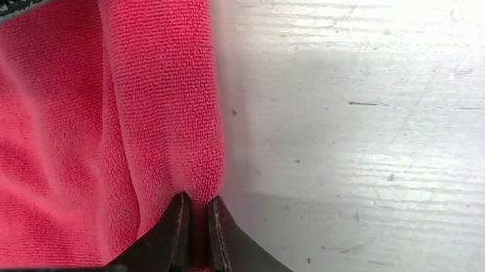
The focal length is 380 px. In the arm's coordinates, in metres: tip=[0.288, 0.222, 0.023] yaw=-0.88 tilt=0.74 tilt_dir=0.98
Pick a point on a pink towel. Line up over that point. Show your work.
Pink towel: at (45, 136)
Going straight down, the gripper lands at: (208, 196)
Error right in the image ≈ -0.064 m
Error up in the image ≈ 0.026 m
Image right, in the arm's axes = (cos(yaw), sin(yaw)) = (cos(-0.88), sin(-0.88)) = (0.637, -0.771)
Image up, in the arm's axes = (-sin(yaw), cos(yaw)) = (0.771, 0.637)
Move = error right × image right + error up × image up = -0.064 × (0.637, -0.771) + 0.026 × (0.771, 0.637) = (-0.021, 0.066) m
Target = tip + move = (0.288, 0.222) + (-0.021, 0.066) = (0.267, 0.288) m
Distance to move = √((-0.021)² + 0.066²) = 0.069 m
Lined up already (within 0.02 m)? 0.069 ≥ 0.02, so no
